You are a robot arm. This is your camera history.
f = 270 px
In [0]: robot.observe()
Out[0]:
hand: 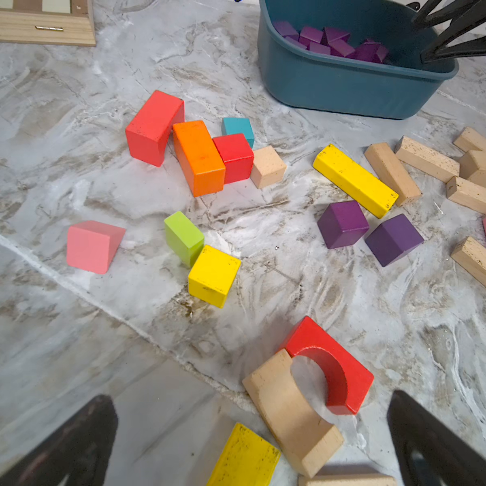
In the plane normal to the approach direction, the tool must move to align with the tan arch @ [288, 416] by 2.3 cm right and 8.0 cm down.
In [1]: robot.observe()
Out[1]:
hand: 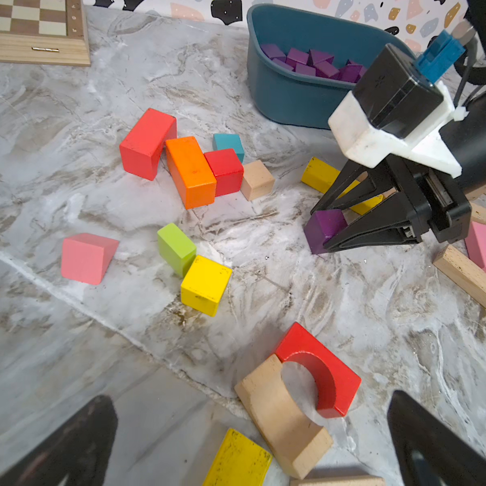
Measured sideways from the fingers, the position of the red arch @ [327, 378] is 5.2 cm right.
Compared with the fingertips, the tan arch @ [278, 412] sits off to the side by 1.7 cm right.
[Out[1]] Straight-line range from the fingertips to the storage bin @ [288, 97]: 31.8 cm.
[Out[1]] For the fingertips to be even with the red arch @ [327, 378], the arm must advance 7.0 cm.
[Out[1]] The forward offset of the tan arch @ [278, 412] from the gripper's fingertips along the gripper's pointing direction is 5.5 cm.
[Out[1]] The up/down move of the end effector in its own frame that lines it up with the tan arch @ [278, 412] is 8.3 cm down.
